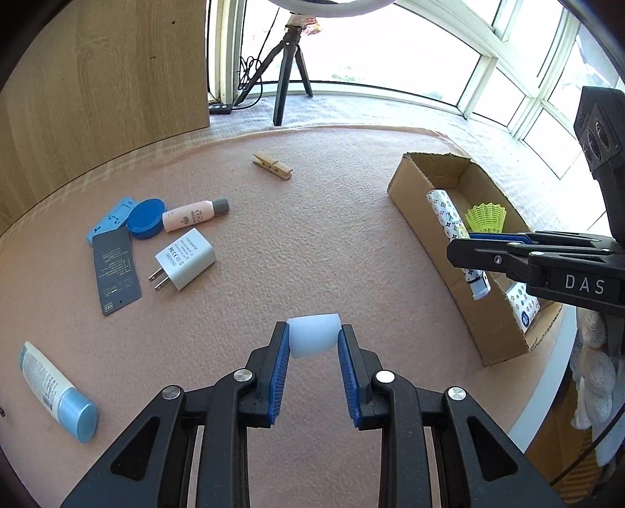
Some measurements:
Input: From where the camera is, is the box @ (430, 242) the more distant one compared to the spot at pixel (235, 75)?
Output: No.
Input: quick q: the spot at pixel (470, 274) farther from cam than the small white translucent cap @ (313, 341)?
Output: Yes.
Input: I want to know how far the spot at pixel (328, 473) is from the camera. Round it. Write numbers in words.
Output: Five inches.
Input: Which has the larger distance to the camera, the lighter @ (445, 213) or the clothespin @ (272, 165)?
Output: The clothespin.
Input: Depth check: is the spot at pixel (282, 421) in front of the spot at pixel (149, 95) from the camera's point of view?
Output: Yes.
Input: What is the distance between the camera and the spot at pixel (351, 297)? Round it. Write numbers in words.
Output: Nine inches.
